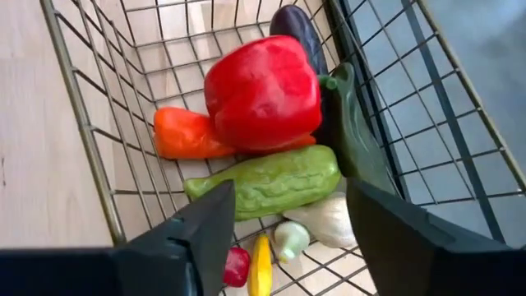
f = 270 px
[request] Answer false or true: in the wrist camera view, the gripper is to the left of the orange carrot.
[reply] false
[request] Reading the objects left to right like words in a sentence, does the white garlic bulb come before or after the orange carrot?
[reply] after
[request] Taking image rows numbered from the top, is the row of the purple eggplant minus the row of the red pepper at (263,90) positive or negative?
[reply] negative
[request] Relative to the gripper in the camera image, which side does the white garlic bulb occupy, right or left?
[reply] right
